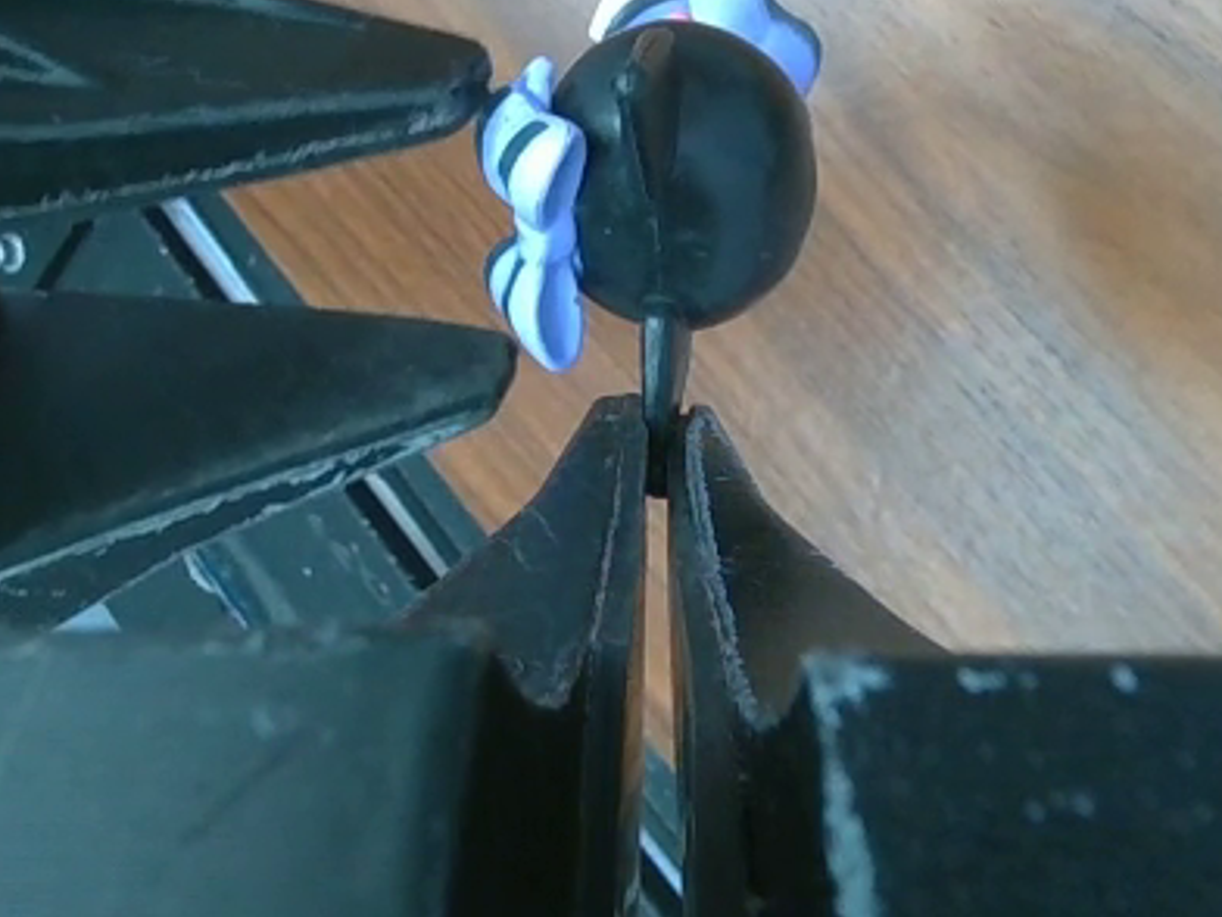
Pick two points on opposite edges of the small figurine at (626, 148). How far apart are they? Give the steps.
Physical span ≈ 3.6 cm
Edges: (528, 65), (780, 279)
Apparent span = √((780 − 528)² + (279 − 65)²) = 331 px
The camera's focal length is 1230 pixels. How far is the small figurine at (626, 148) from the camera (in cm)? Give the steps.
Depth = focal length × physical span ÷ apparent span = 1230 × 3.6 ÷ 331 = 13.4 cm
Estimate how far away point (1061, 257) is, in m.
0.263
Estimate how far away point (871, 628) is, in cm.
8.2
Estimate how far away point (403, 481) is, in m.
0.355
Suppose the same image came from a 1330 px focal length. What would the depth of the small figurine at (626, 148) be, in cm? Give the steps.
Depth = focal length × physical span ÷ apparent span = 1330 × 3.6 ÷ 331 = 14.5 cm
